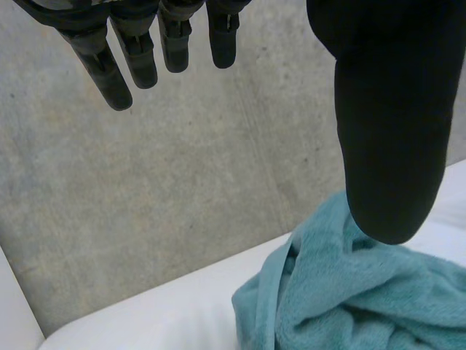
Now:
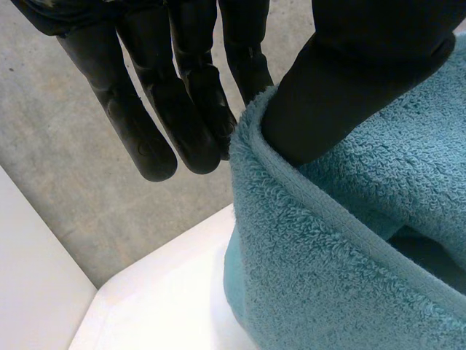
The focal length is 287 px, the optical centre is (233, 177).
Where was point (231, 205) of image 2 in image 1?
[207, 268]
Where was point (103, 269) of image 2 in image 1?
[58, 314]
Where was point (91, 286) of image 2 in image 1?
[39, 333]
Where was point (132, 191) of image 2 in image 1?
[107, 237]
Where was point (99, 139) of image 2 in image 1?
[85, 179]
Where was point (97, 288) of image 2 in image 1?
[45, 336]
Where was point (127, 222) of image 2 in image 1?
[95, 269]
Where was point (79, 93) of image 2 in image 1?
[75, 130]
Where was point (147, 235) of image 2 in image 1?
[113, 285]
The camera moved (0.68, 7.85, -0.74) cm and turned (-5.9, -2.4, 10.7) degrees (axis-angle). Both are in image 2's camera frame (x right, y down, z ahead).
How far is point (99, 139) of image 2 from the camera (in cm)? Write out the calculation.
In image 1: (85, 179)
Lens distortion: small
Corrected for the turn = (85, 179) rotated by (5.9, 2.4, -10.7) degrees = (100, 176)
Disparity in y = 176 - 139 = 37 px
Pixels from centre = 176 - 177 = -1 px
Depth = (focal length × move down - pixels from centre × move ahead) / disparity = (287 × 7.85 - (-1) × (-0.74)) / 37 = (2252.95 - 0.74) / 37 = 2252.21 / 37 = 60.9 cm
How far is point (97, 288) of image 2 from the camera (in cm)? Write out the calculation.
In image 1: (45, 336)
Lens distortion: small
Corrected for the turn = (45, 336) rotated by (5.9, 2.4, -10.7) degrees = (98, 324)
Disparity in y = 324 - 288 = 36 px
Pixels from centre = 324 - 177 = 147 px
Depth = (focal length × move down - pixels from centre × move ahead) / disparity = (287 × 7.85 - 147 × (-0.74)) / 36 = (2252.95 - (-108.78)) / 36 = 2361.73 / 36 = 65.6 cm
